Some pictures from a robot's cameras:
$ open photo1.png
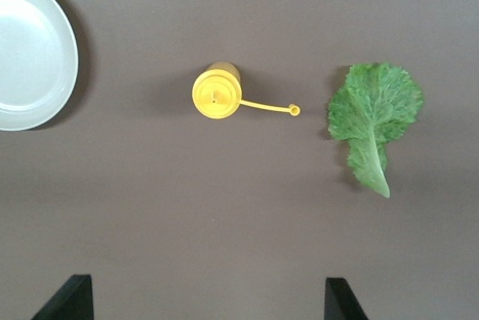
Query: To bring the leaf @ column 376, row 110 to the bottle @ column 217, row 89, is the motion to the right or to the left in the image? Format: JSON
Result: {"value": "left"}
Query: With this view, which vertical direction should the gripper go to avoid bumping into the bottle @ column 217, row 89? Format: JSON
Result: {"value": "down"}
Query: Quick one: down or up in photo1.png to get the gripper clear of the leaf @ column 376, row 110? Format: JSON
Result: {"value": "down"}
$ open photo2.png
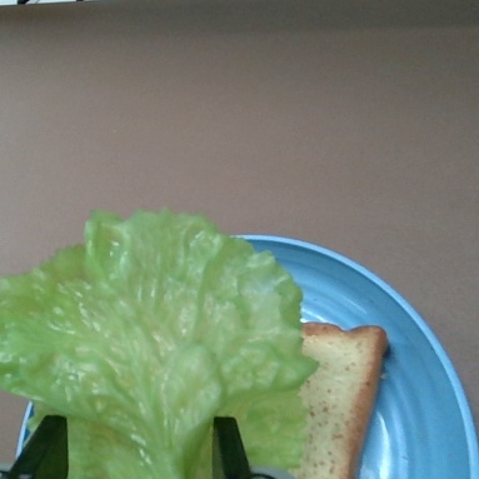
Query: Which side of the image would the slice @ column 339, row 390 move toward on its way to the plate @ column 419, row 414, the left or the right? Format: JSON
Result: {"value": "right"}
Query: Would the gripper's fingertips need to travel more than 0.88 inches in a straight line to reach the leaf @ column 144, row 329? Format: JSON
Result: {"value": true}
